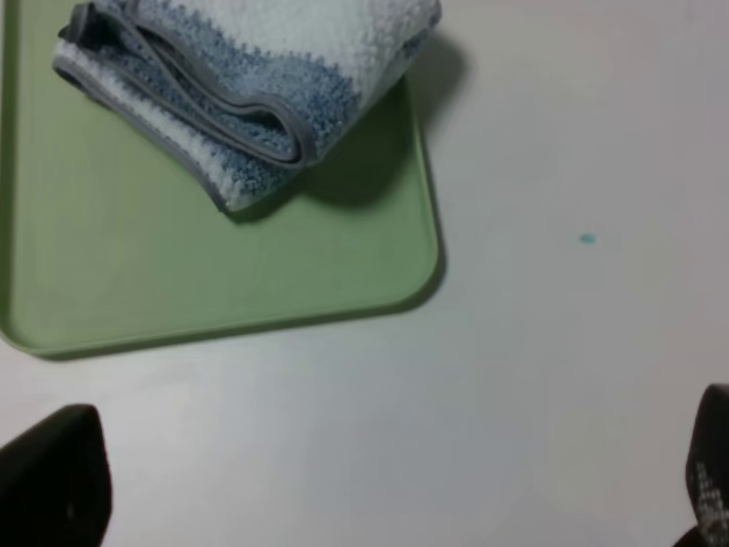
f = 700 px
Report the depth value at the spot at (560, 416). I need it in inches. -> 15.3 inches
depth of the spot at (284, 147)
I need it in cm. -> 36.7 centimetres
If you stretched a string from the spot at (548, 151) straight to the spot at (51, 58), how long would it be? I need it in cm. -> 32.5 centimetres
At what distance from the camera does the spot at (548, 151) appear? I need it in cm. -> 43.1 centimetres
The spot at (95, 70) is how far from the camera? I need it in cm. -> 40.1 centimetres
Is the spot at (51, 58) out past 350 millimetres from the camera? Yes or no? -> yes
